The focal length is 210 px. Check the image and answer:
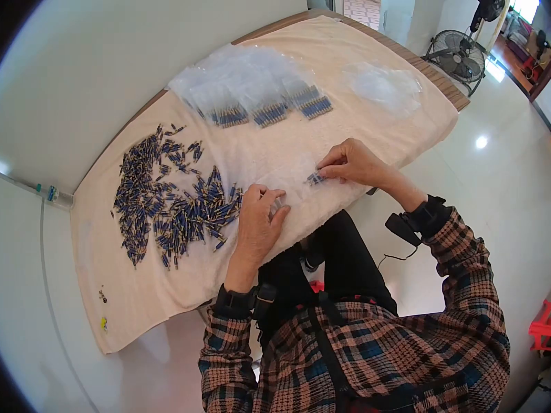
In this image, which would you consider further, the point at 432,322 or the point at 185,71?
the point at 185,71

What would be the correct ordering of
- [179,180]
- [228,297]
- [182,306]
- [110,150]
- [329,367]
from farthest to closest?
[110,150] → [179,180] → [182,306] → [228,297] → [329,367]

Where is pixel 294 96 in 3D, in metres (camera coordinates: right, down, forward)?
(0.040, -0.245, 0.426)

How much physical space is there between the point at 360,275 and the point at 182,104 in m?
0.736

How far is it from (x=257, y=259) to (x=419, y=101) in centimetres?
48.9

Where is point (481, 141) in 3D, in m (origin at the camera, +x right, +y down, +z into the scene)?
(1.902, -0.627, 1.181)

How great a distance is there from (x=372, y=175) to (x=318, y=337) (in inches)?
9.95

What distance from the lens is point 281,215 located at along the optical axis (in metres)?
0.361

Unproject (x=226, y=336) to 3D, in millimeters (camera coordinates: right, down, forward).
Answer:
(-85, 214, 296)

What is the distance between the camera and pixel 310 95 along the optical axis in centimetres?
42.5

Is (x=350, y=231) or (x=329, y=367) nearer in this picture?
(x=329, y=367)

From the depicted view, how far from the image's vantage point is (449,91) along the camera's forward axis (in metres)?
0.361

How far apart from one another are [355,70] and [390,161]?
10.53 inches

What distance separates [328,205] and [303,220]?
51mm

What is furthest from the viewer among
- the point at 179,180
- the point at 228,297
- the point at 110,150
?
the point at 110,150

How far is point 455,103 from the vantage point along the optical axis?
13.75 inches

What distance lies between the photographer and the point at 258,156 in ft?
1.391

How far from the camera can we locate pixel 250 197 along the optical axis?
13.88 inches

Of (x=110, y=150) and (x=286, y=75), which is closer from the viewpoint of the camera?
(x=286, y=75)

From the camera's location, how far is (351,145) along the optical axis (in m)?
0.310

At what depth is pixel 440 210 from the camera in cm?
25.5

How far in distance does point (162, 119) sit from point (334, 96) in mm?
490

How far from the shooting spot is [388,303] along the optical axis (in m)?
0.489
